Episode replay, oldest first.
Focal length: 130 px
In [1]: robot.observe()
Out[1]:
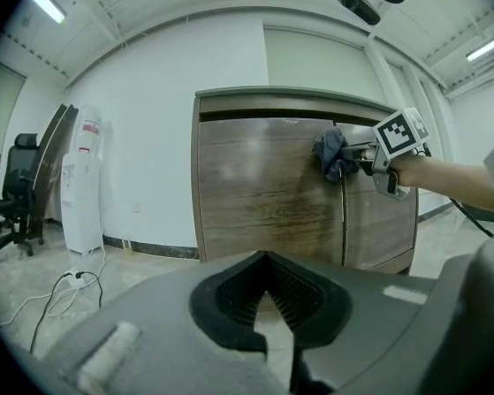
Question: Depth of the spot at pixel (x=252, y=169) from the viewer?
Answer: about 30 cm

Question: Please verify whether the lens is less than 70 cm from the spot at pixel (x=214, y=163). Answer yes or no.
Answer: yes

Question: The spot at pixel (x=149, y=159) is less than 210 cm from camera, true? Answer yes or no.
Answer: yes

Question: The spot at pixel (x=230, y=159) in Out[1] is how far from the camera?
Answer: about 30 cm

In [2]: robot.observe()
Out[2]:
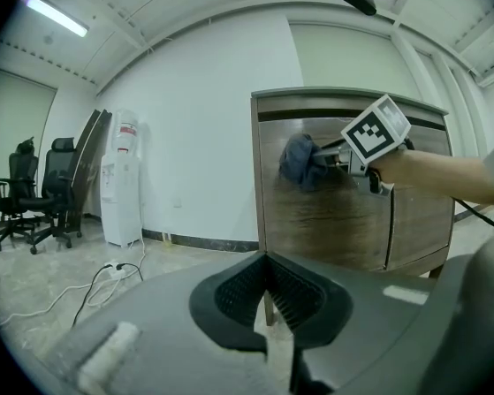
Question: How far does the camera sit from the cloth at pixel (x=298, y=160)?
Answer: about 26 cm

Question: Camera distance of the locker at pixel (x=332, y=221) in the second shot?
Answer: about 29 cm

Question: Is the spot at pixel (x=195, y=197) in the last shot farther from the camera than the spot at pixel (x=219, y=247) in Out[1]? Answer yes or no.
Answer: yes

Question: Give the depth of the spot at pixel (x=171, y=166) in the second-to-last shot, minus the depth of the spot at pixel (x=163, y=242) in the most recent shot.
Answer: -25 cm

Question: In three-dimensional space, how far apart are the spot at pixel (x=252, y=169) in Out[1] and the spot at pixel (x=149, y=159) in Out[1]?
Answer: about 95 cm

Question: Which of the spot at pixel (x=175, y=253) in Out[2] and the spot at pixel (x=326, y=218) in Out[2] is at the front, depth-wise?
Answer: the spot at pixel (x=326, y=218) in Out[2]

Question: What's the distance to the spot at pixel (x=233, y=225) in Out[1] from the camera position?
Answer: about 31 cm

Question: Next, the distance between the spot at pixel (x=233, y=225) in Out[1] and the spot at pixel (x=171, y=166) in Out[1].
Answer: about 78 cm

